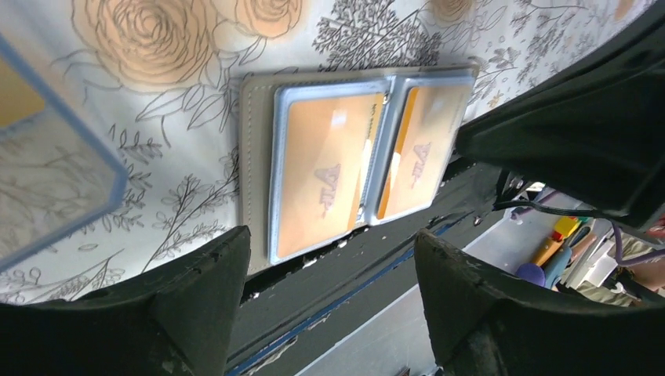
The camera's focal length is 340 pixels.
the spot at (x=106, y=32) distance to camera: 9.7 cm
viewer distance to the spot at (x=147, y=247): 14.0 cm
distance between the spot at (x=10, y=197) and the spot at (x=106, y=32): 5.9 cm
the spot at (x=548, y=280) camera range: 62.5 cm
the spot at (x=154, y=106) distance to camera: 11.5 cm
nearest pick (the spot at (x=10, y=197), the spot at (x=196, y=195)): The spot at (x=10, y=197)
